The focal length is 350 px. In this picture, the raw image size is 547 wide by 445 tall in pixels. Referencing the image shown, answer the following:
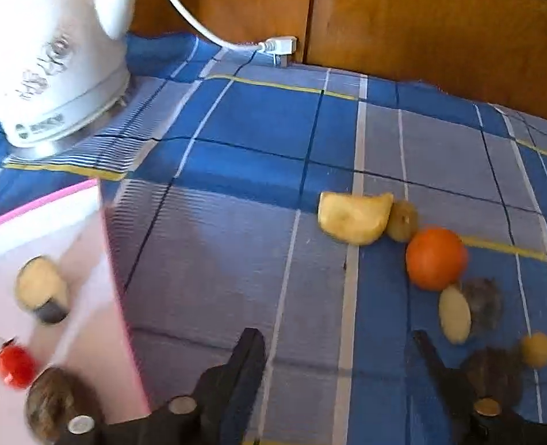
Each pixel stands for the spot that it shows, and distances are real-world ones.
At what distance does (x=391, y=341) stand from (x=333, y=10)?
349mm

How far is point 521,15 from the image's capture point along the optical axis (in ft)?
0.917

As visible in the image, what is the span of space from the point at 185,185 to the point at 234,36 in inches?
9.58

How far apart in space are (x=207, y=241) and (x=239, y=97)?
166mm

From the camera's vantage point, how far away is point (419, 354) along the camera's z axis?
9.2 centimetres

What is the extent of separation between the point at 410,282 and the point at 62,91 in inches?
12.32

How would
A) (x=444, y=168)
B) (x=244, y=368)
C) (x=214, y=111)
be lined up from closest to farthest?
(x=244, y=368) → (x=444, y=168) → (x=214, y=111)

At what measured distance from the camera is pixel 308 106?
1.058 feet

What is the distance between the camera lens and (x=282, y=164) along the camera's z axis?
0.887 ft

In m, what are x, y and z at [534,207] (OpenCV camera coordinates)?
(0.234, -0.017, 0.258)

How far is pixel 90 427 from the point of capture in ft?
0.219

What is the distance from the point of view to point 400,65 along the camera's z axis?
38.0 cm

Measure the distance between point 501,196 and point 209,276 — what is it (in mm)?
251

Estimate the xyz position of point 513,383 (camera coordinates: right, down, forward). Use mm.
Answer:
(130, 90, 147)

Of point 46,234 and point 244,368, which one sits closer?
point 244,368

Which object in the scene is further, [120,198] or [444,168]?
[444,168]

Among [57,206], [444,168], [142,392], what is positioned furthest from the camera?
[444,168]

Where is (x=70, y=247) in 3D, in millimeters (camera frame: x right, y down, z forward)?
(-142, 15, 215)

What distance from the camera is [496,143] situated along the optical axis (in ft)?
1.013

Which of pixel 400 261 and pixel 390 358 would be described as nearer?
pixel 390 358

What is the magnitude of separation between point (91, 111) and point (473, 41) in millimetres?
415

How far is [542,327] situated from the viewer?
189 millimetres

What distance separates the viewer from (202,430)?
70mm
